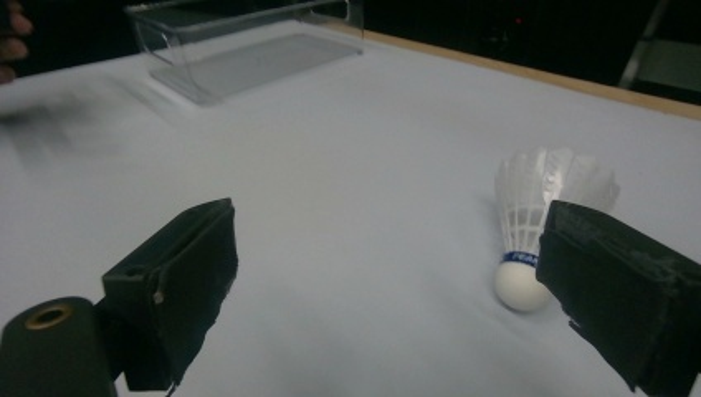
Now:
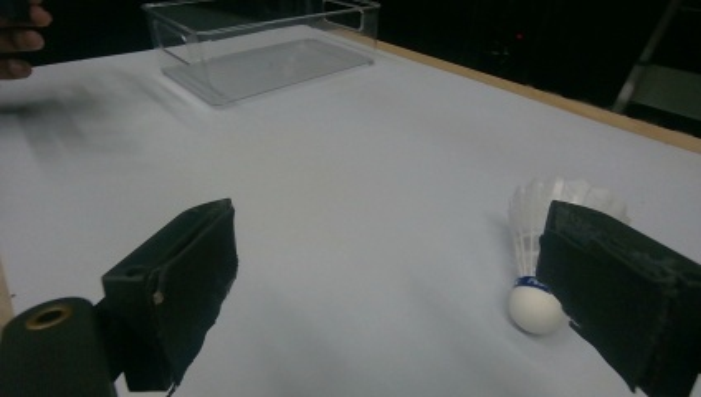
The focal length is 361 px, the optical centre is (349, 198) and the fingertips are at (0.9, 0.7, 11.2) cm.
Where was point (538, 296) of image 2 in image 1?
[523, 272]
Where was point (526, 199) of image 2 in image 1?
[510, 173]
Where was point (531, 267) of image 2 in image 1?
[517, 242]
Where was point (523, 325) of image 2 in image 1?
[510, 302]
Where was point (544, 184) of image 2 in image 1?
[528, 155]
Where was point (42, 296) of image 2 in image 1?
[38, 296]
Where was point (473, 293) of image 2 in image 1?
[459, 273]
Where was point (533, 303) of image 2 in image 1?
[518, 279]
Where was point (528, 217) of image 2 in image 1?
[512, 191]
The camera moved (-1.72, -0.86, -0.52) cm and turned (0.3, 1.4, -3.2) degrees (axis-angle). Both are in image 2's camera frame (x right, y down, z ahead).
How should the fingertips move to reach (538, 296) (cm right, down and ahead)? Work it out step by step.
Match in image 1: (523, 272)
Lens distortion: small
Corrected for the turn = (523, 272) rotated by (-0.3, -1.4, 3.2) degrees = (508, 282)
Shift in x = 508 - 538 = -30 px
Pixels from centre = 508 - 349 = 159 px
Depth = (focal length · move right - pixels from centre · move ahead) / shift = (361 · (-1.72) - 159 · (-0.52)) / (-30) = (-620.92 - (-82.68)) / (-30) = -538.24 / (-30) = 17.9 cm
Right of the camera = (x - centre x) · depth / focal length = (538 - 349) · 17.9 / 361 = 9.4 cm
Down from the camera = (y - centre y) · depth / focal length = (296 - 198) · 17.9 / 361 = 4.9 cm
From the fingertips = (right, down, depth) - fingertips = (9.4, 4.9, 17.9) - (0.9, 0.7, 11.2) = (8.5, 4.2, 6.7) cm
Between the fingers? no
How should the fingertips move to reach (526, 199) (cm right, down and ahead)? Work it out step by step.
Match in image 1: (510, 173)
Lens distortion: small
Corrected for the turn = (510, 173) rotated by (-0.3, -1.4, 3.2) degrees = (501, 184)
Shift in x = 501 - 526 = -25 px
Pixels from centre = 501 - 349 = 152 px
Depth = (focal length · move right - pixels from centre · move ahead) / shift = (361 · (-1.72) - 152 · (-0.52)) / (-25) = (-620.92 - (-79.04)) / (-25) = -541.88 / (-25) = 21.7 cm
Right of the camera = (x - centre x) · depth / focal length = (526 - 349) · 21.7 / 361 = 10.6 cm
Down from the camera = (y - centre y) · depth / focal length = (199 - 198) · 21.7 / 361 = 0.1 cm
From the fingertips = (right, down, depth) - fingertips = (10.6, 0.1, 21.7) - (0.9, 0.7, 11.2) = (9.7, -0.6, 10.5) cm
Between the fingers? no
